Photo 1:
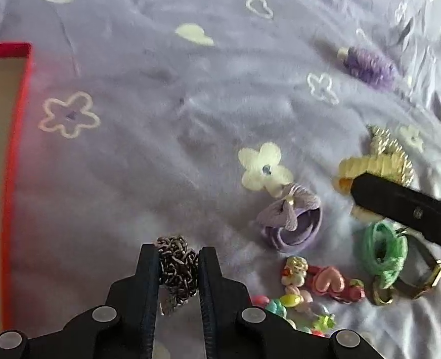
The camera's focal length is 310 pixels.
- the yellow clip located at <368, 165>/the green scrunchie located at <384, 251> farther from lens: the green scrunchie
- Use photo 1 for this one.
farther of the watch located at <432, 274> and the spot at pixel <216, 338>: the watch located at <432, 274>
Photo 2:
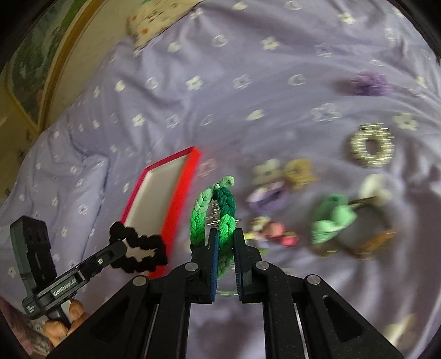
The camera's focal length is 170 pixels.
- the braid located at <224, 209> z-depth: 5 inches
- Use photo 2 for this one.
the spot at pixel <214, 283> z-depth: 3 inches
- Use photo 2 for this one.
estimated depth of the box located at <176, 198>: 12 inches
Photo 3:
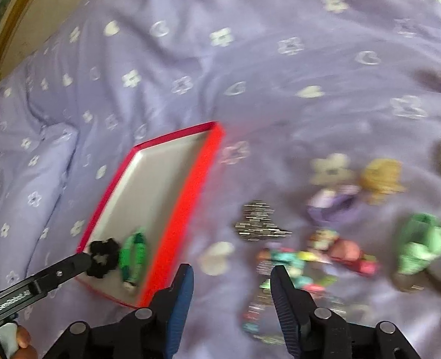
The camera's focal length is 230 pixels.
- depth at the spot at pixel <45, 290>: 5 inches
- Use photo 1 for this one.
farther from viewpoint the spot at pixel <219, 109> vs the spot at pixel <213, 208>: the spot at pixel <219, 109>
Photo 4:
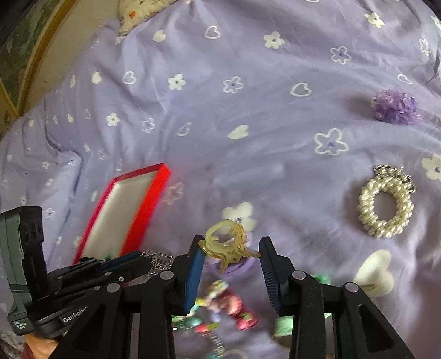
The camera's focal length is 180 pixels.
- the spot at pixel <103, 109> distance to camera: 18 inches
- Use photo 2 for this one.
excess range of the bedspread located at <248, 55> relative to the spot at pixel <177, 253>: 4 inches
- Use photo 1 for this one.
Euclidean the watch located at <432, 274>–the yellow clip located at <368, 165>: 5 inches
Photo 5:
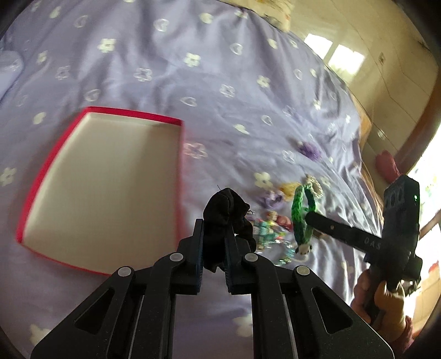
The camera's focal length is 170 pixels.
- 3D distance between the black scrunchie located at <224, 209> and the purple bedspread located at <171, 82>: 16 inches
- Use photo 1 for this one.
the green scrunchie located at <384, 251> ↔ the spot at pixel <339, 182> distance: 4 inches
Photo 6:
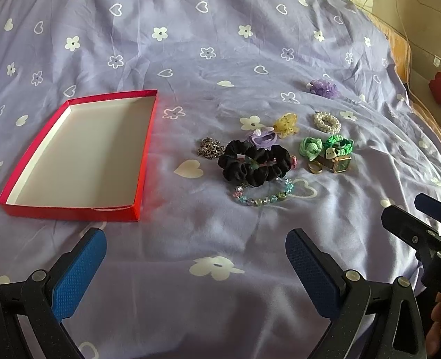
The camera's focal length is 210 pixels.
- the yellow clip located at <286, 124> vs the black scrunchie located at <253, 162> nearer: the black scrunchie
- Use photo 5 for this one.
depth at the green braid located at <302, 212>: 7 inches
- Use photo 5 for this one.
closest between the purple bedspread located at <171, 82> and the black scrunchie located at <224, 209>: the black scrunchie
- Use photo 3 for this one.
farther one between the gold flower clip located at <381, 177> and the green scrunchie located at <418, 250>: the gold flower clip
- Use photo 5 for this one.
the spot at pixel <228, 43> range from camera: 15 inches
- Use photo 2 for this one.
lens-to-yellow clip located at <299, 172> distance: 7 inches
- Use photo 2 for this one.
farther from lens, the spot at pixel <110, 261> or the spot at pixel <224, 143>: the spot at pixel <224, 143>
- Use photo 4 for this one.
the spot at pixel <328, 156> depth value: 7 inches
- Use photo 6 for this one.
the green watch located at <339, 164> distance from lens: 11 inches
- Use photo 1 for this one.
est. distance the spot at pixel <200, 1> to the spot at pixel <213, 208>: 10 inches
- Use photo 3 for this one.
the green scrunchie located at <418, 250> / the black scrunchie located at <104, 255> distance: 15 inches
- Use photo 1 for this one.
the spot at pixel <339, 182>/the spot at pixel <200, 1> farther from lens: the spot at pixel <200, 1>
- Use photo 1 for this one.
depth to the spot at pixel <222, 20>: 12 inches
